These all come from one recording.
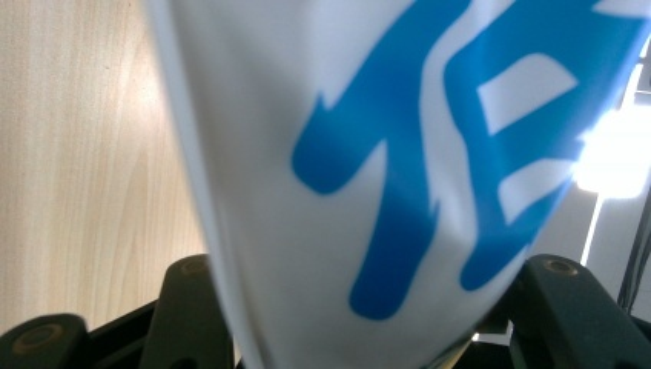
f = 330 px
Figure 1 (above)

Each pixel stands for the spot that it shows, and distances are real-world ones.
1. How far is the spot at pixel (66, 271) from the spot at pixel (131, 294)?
I get 0.056 m.
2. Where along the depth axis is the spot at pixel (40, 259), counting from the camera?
Roughly 0.135 m.
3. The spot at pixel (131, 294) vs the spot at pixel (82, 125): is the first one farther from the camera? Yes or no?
Yes
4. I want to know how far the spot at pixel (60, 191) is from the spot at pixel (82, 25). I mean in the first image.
0.069 m or so.
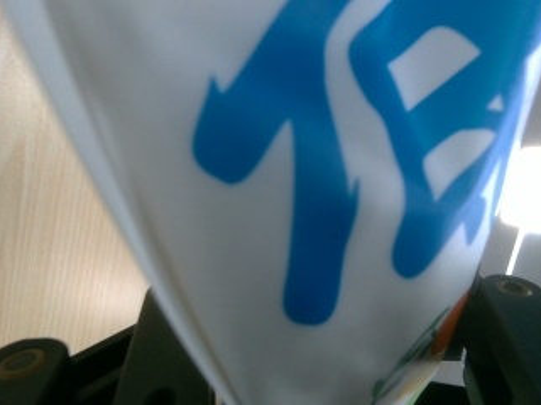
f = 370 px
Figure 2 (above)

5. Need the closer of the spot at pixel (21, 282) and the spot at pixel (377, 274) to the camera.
The spot at pixel (377, 274).
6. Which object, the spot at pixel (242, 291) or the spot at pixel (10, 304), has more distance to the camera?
Looks like the spot at pixel (10, 304).
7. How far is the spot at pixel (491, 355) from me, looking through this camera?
Looks like 0.063 m.
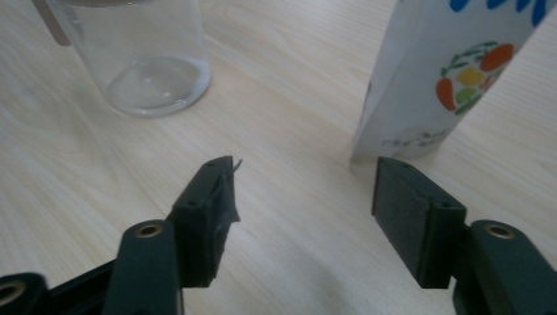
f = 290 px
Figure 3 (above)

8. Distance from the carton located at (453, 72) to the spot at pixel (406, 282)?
They're about 0.099 m apart.
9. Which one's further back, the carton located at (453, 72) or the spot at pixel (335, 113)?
the spot at pixel (335, 113)
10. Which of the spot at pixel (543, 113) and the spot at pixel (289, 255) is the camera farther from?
Looks like the spot at pixel (543, 113).
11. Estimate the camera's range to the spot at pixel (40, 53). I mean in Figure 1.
The depth is 0.120 m.
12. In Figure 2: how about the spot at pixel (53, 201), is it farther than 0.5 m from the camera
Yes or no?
No
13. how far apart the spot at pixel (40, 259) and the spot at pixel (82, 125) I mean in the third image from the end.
Just about 0.058 m.
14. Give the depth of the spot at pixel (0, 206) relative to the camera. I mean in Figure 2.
0.180 m.
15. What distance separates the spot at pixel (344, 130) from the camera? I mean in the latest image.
Approximately 0.196 m.
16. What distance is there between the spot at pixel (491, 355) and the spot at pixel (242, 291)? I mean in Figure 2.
Roughly 0.046 m.
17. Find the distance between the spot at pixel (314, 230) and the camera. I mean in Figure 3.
0.151 m or so.
